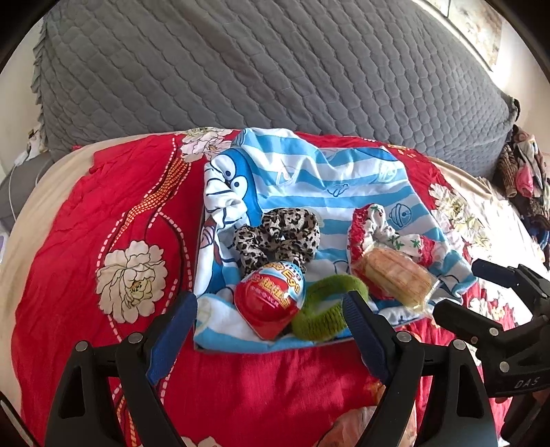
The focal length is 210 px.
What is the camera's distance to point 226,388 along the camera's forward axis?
0.450 ft

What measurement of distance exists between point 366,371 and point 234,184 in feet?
0.746

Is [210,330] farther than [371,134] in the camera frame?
No

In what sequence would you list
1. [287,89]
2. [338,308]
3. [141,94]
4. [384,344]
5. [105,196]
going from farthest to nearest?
[287,89]
[141,94]
[105,196]
[338,308]
[384,344]

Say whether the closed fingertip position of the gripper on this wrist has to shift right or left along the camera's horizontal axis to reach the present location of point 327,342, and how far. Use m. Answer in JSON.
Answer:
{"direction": "right", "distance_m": 0.049}

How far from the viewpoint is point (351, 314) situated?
0.096 m

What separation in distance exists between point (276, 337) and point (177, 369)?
93 mm

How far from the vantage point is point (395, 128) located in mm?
435

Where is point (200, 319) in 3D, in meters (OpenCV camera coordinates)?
(-0.047, 0.057, 0.133)

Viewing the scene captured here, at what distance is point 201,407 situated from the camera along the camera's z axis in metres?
0.124

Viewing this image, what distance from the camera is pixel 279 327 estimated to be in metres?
0.138

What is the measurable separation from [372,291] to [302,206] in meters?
0.130

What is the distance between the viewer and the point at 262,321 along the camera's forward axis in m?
0.139

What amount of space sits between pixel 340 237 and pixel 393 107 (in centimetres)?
43.4

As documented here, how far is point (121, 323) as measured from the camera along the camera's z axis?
0.489 ft

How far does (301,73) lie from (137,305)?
1.631 feet

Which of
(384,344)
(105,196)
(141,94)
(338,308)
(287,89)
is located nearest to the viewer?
(384,344)

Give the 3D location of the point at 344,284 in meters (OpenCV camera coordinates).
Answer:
(0.057, 0.037, 0.151)

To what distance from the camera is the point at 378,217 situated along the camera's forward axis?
0.207 metres

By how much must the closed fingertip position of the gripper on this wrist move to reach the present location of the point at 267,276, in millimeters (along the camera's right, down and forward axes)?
(-1, -6, 18)

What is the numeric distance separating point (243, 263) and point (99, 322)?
0.161 metres

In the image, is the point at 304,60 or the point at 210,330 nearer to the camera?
the point at 210,330

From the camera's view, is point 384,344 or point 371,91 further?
point 371,91

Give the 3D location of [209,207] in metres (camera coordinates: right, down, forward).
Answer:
(-0.056, -0.027, 0.192)

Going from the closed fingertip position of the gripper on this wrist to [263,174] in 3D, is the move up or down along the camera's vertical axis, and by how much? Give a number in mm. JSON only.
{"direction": "up", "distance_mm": 102}

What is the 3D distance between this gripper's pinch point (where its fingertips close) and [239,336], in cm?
3.9

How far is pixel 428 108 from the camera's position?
1.222ft
